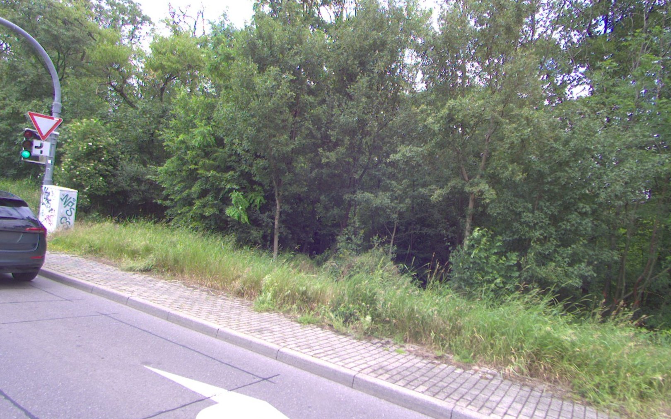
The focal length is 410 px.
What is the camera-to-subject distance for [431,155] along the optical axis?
10.1m

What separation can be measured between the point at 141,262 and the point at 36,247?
89.7 inches

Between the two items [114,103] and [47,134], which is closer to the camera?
[47,134]

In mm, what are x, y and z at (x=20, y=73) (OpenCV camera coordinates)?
(-13976, -5787, 19152)

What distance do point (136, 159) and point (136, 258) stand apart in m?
10.1

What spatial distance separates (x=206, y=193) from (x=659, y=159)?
13.6 meters

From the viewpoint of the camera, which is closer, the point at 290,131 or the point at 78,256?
the point at 78,256

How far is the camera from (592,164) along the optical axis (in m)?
8.17

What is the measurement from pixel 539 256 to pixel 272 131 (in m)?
7.70

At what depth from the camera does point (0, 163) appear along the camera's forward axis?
21746mm

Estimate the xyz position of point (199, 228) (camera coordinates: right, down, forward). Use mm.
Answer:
(-4738, 641, 14446)

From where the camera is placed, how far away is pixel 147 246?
884cm

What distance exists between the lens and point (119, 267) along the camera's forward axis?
28.4 feet

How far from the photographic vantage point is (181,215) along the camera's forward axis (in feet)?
51.3

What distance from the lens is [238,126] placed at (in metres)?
13.1

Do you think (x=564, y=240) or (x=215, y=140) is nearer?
(x=564, y=240)

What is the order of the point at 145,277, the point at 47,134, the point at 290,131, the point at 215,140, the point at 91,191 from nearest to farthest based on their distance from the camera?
the point at 145,277 → the point at 290,131 → the point at 47,134 → the point at 215,140 → the point at 91,191

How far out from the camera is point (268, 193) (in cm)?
1401

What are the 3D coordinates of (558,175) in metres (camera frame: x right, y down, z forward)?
(4.81, -0.70, 8.65)

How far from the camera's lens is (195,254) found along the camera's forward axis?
815 centimetres

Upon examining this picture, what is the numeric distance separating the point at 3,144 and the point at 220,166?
12376 mm

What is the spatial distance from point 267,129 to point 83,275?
20.7 feet

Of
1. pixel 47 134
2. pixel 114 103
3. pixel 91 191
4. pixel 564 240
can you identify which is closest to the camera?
pixel 564 240
